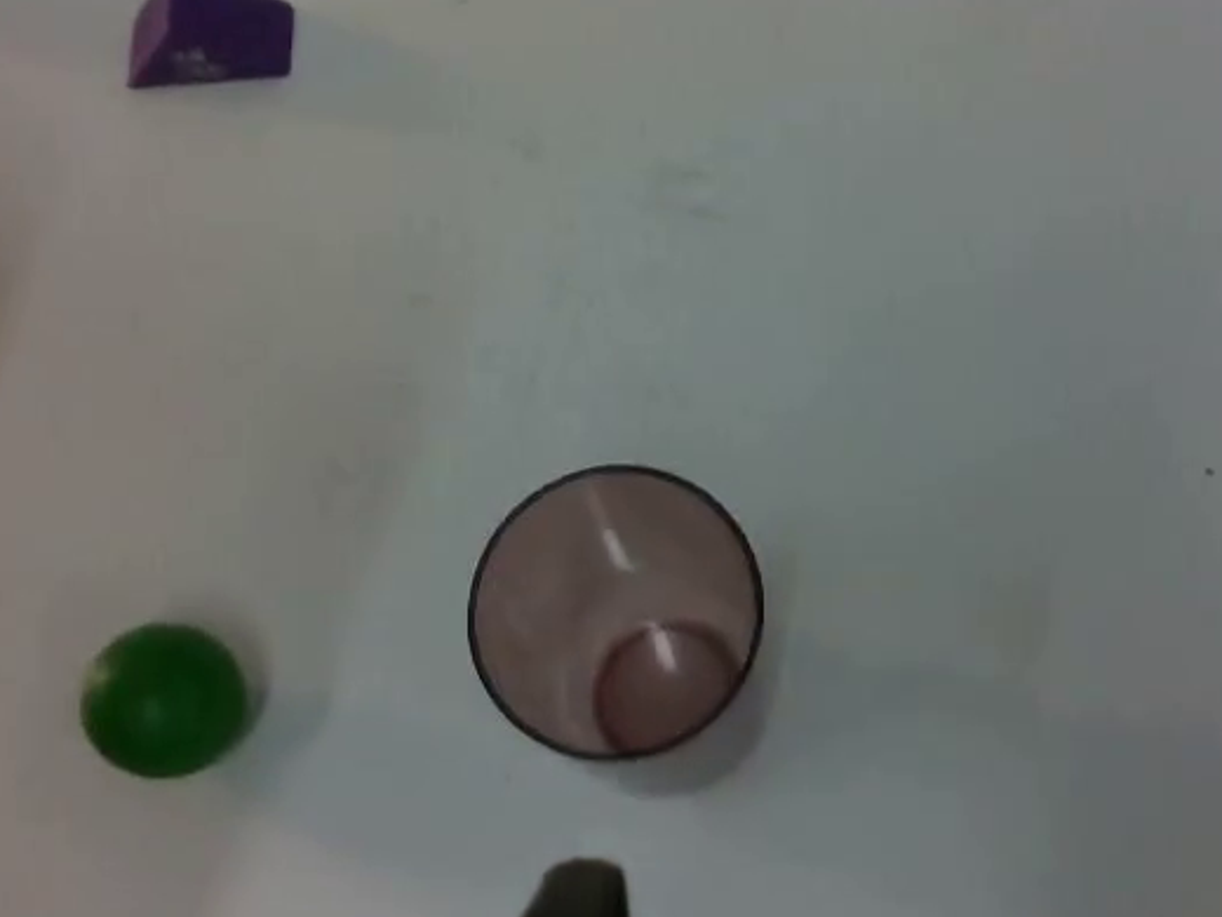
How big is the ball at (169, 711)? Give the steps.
True size ≈ 4.4 cm
Edges: (129, 630), (198, 769)
Apparent size = √((198 - 129)² + (769 - 630)²) = 155 px
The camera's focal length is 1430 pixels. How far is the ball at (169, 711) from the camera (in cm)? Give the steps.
Distance from the camera = focal length · true size / apparent size = 1430 · 4.4 / 155 = 40.6 cm
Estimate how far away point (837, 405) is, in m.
0.443
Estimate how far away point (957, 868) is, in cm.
39.6
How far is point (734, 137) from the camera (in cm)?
47.7
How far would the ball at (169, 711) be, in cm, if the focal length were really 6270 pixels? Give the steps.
Distance from the camera = focal length · true size / apparent size = 6270 · 4.4 / 155 = 178.0 cm
